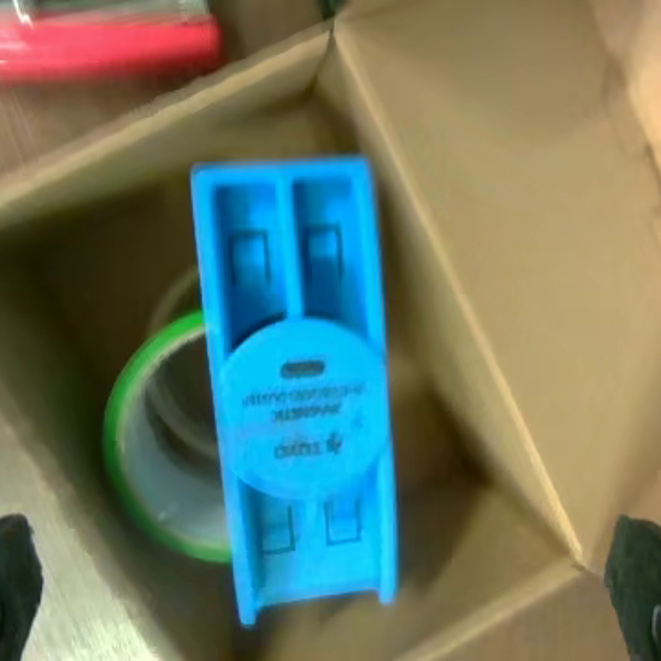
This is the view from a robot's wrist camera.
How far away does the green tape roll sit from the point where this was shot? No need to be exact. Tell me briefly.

Roughly 220 mm from the viewpoint.

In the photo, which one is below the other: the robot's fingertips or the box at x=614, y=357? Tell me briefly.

The robot's fingertips appear below the box at x=614, y=357 in the photo.

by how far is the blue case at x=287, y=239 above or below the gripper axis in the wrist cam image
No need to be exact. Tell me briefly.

Roughly 23 mm up.

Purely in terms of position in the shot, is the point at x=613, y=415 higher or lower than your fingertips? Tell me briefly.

In the shot, the point at x=613, y=415 appears higher than the fingertips.

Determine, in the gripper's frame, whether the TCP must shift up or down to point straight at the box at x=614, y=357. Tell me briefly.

It's down.

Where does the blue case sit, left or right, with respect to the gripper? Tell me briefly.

Looks like left.

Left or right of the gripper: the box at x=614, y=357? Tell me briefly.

Right, that's it.

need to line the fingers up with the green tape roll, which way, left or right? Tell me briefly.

Pretty sure it's left.

